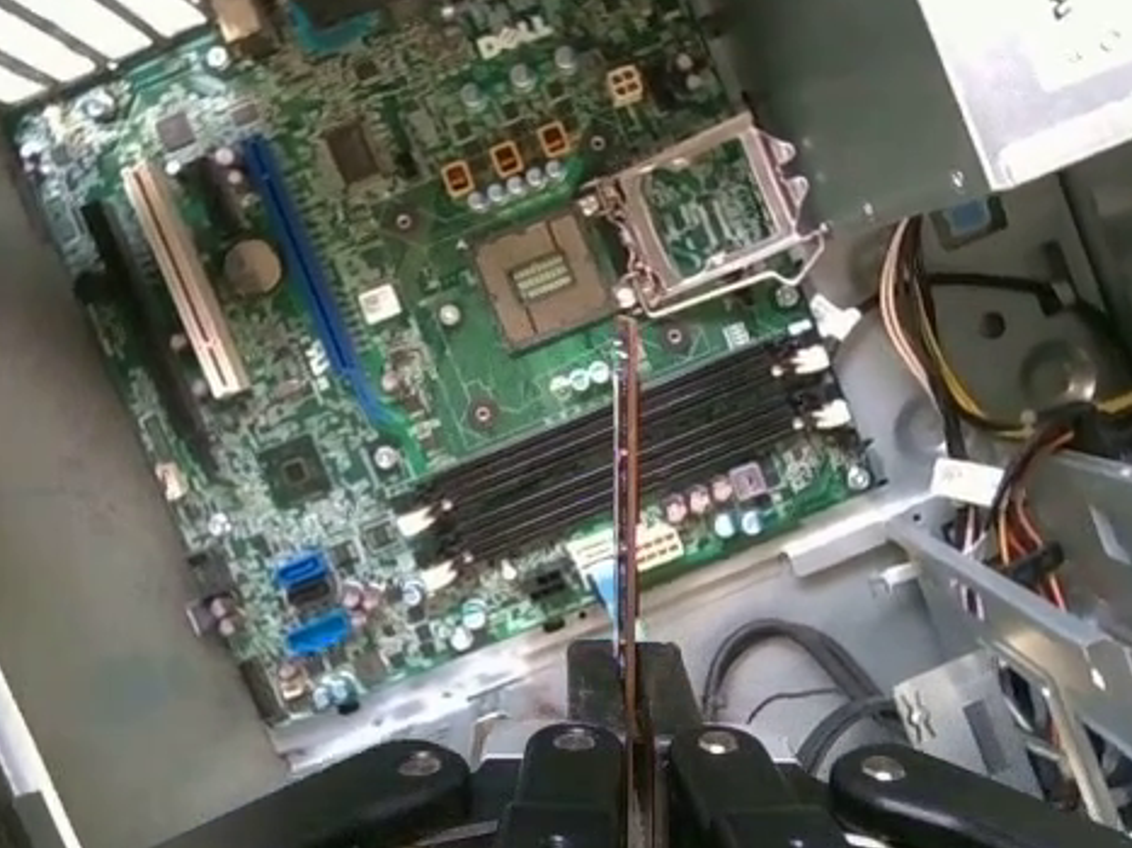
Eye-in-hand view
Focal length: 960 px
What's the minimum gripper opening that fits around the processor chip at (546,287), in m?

0.040

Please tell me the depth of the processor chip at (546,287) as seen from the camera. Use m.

0.346

